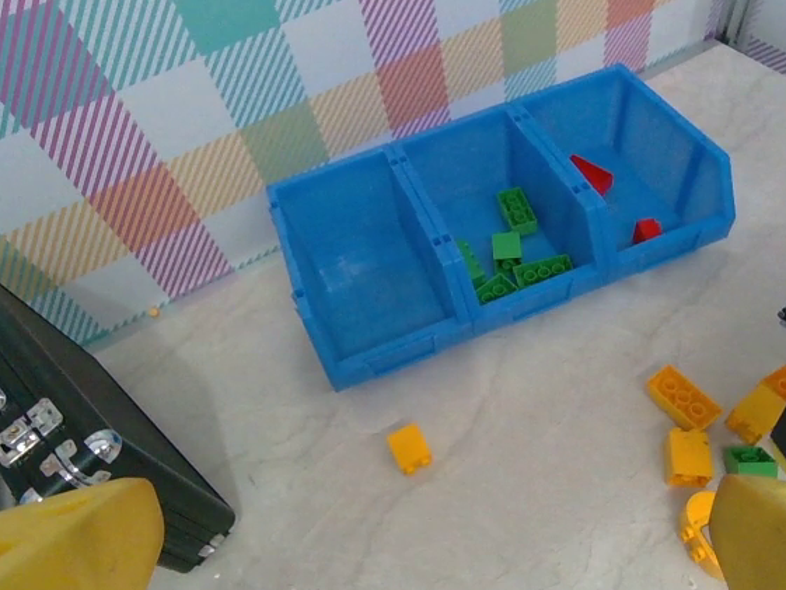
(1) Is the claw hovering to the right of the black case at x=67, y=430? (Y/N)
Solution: Y
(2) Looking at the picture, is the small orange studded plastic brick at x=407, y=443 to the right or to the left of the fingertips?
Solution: Left
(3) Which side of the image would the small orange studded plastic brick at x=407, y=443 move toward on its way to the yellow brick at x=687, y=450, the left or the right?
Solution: Right
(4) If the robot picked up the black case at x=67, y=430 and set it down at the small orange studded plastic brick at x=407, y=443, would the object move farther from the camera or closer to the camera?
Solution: Farther
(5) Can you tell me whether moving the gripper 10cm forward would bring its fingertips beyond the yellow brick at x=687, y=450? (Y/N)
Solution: N
